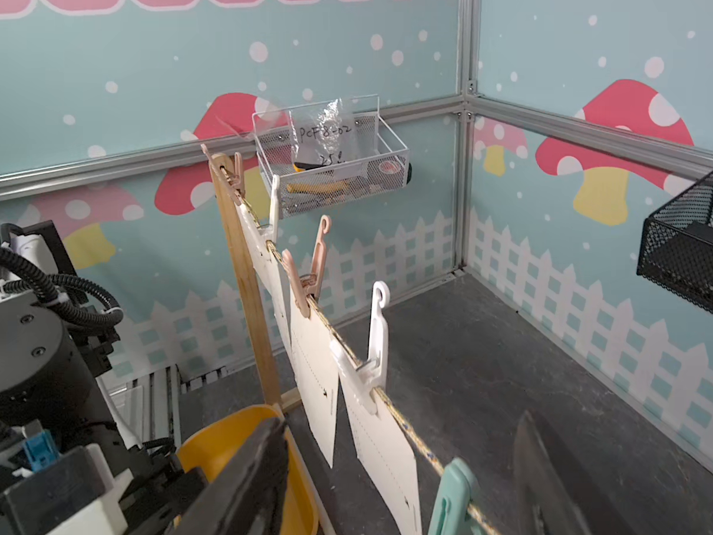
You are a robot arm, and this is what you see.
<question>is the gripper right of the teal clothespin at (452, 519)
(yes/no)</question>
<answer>no</answer>
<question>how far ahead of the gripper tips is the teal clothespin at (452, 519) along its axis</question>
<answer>34 mm</answer>
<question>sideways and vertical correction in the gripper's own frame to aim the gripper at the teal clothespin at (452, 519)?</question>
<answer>right by 23 mm; down by 91 mm</answer>
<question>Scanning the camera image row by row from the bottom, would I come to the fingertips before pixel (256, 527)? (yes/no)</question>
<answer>no</answer>
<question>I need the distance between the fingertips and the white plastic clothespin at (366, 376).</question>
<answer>138 mm</answer>
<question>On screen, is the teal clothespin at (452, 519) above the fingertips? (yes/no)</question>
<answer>no</answer>
